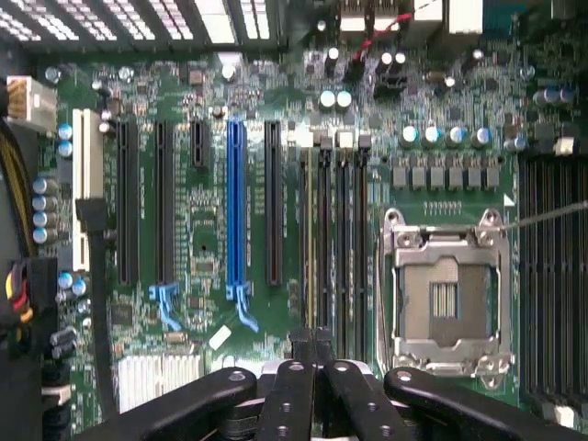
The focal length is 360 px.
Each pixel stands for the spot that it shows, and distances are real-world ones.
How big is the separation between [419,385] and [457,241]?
122mm

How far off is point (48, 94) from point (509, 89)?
25.8 centimetres

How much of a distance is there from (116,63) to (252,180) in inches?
4.06

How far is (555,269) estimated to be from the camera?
0.20 metres

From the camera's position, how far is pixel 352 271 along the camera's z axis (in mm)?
202

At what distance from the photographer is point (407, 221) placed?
20.4 centimetres

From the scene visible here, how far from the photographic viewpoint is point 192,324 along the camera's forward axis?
204 millimetres

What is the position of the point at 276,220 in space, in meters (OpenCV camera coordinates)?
(-0.009, -0.002, 0.201)

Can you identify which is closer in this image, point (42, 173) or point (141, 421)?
point (141, 421)

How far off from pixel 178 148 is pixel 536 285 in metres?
0.22

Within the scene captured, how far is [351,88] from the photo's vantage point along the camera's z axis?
205 millimetres

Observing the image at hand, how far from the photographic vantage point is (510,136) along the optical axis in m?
0.20

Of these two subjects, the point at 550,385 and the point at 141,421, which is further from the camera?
the point at 550,385

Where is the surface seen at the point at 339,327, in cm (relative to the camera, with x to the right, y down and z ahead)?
(2.6, 5.7, 20.1)

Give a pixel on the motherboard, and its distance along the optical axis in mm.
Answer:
[202,212], 204 mm

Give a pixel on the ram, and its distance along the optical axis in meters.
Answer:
[307, 239], 0.203 meters

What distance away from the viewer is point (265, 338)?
204 mm

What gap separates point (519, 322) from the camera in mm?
203
